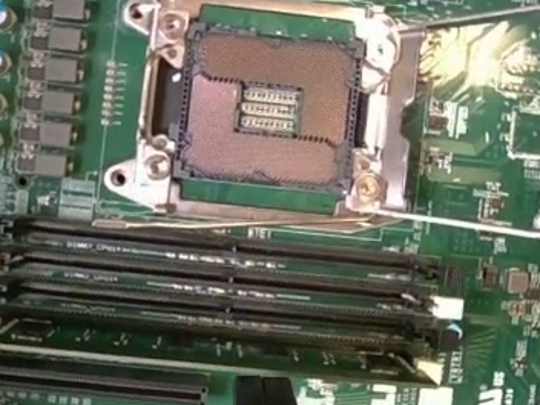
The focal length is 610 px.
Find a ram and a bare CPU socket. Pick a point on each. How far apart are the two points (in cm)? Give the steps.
Ram: at (204, 344), depth: about 19.1 cm
Bare CPU socket: at (258, 112), depth: about 20.7 cm
Gap across the image: about 7.7 cm
Depth gap = 20.7 - 19.1 = 1.6 cm
Straight-line distance = sqrt(gap across the image^2 + depth gap^2) = sqrt(7.7^2 + 1.6^2) = 7.9 cm
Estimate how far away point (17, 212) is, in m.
0.204
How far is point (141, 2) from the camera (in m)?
0.204
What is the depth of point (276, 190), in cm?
20.6
